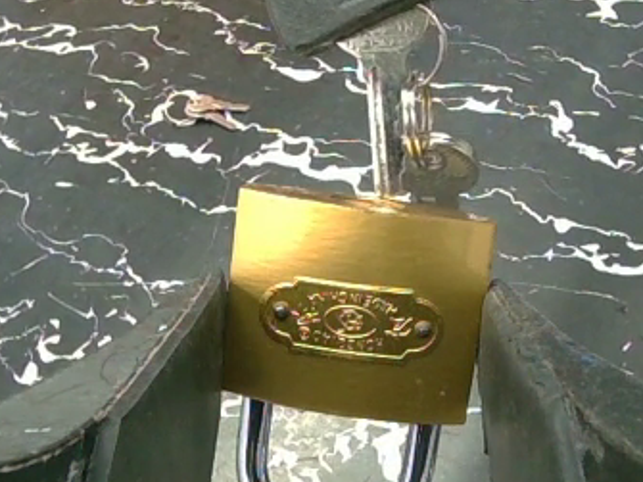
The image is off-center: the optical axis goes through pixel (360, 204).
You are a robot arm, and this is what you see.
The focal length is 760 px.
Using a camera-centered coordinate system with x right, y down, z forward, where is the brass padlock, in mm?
[-1, 16, 134]
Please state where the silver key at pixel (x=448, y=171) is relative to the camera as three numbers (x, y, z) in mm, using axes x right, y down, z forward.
[18, -7, 151]
